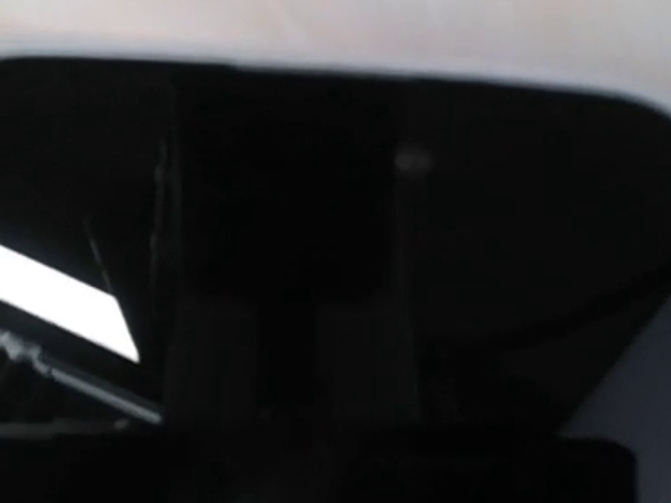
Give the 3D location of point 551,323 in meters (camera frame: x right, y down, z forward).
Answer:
(0.039, 0.013, 0.164)

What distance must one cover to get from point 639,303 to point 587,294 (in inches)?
0.45

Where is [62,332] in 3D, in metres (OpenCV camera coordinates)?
(-0.047, 0.014, 0.152)

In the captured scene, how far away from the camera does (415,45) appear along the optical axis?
0.570ft

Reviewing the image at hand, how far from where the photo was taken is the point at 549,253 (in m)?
0.17

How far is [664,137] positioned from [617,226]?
0.02 meters

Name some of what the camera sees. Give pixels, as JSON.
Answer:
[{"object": "black-screened phone", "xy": [309, 354]}]

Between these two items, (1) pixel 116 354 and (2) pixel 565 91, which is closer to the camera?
(1) pixel 116 354

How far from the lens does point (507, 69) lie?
0.18m

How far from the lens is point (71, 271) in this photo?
15.2 cm

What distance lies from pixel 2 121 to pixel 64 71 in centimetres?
1.5

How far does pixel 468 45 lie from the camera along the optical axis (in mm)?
175

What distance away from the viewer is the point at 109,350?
0.15 m

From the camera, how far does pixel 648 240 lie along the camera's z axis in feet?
0.56

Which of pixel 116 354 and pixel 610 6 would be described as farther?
pixel 610 6

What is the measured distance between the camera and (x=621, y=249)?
0.17m
